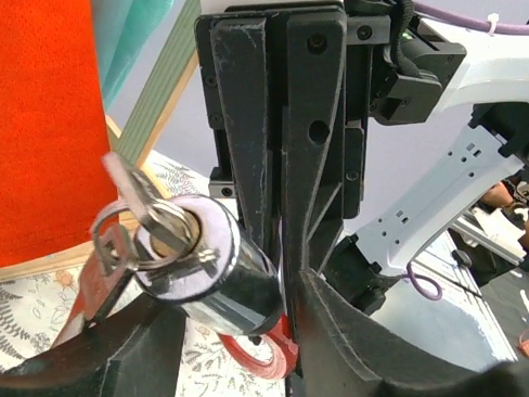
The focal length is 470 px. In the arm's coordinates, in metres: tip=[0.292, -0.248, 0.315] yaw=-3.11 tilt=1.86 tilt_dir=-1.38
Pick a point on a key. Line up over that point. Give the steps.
Key: at (165, 220)
Where the gripper would land: below the picture
Error right in the picture ≈ -0.033 m
Error up in the picture ≈ -0.030 m, after correcting for the viewing angle (in raw pixels, the point is above the landing spot)
Picture right, in the arm's axes = (cos(yaw), sin(yaw)) = (cos(-3.11), sin(-3.11)) = (-1.000, -0.032)
Picture up, in the arm's axes = (-sin(yaw), cos(yaw)) = (0.032, -1.000)
Move = error right × picture right + error up × picture up = -0.033 × (-1.000, -0.032) + (-0.030) × (0.032, -1.000) = (0.032, 0.031) m
New position = tip + move = (0.292, -0.248) + (0.032, 0.031) = (0.324, -0.217) m
Length of the move = √(0.032² + 0.031²) = 0.045 m
Already lined up (within 0.02 m)? 0.045 ≥ 0.02, so no
